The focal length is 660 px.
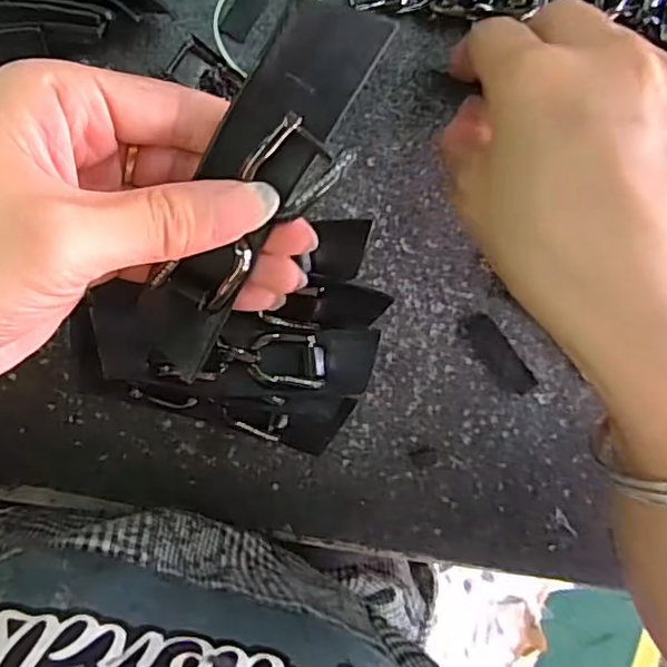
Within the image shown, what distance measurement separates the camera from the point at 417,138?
0.285 metres

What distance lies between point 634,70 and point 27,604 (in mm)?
232

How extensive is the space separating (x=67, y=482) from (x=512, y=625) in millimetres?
1107

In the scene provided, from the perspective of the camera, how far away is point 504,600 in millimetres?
1228

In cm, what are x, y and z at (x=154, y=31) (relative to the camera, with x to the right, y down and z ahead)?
(-7.2, -12.2, 24.1)

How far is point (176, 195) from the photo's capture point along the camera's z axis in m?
0.167

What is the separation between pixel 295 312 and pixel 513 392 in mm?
110

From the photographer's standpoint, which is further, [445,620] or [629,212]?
[445,620]

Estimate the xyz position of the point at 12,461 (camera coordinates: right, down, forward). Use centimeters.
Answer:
(-14.0, 5.5, 27.4)

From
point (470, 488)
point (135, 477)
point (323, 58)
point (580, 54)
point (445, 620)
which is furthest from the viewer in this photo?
point (445, 620)

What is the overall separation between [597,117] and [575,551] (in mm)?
225

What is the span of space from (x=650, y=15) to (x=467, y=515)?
0.755ft

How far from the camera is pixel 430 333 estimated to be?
1.011 feet

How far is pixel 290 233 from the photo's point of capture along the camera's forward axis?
189 millimetres

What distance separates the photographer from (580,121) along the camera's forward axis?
0.650 ft

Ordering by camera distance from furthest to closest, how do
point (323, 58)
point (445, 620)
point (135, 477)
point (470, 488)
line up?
point (445, 620)
point (470, 488)
point (135, 477)
point (323, 58)

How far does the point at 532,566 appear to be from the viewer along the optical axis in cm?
35.2

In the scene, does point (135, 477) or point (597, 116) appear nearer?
point (597, 116)

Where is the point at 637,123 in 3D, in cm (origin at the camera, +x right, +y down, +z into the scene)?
(8.4, -6.2, 20.1)

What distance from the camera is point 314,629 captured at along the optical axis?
9.63 inches

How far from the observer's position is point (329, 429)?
29.3 cm

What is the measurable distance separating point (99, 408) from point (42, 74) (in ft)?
0.520

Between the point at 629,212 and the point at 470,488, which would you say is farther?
the point at 470,488
